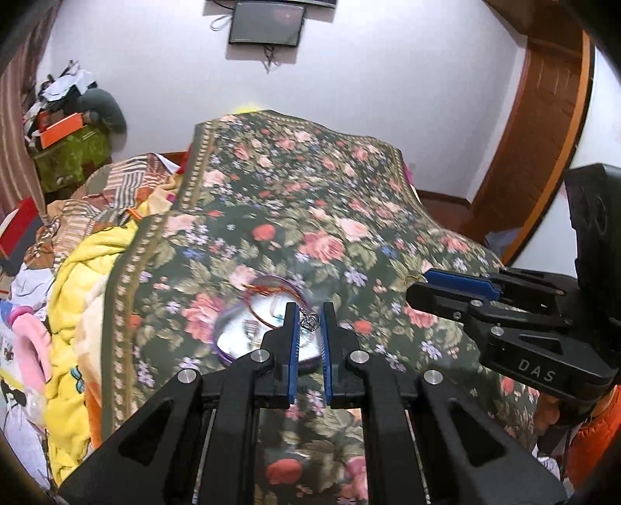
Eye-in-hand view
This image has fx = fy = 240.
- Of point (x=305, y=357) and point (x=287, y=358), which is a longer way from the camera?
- point (x=305, y=357)
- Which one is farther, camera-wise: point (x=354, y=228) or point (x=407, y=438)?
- point (x=354, y=228)
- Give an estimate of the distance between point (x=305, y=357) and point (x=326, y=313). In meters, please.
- roughly 0.10 m
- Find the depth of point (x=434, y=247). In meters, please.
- roughly 0.37 m
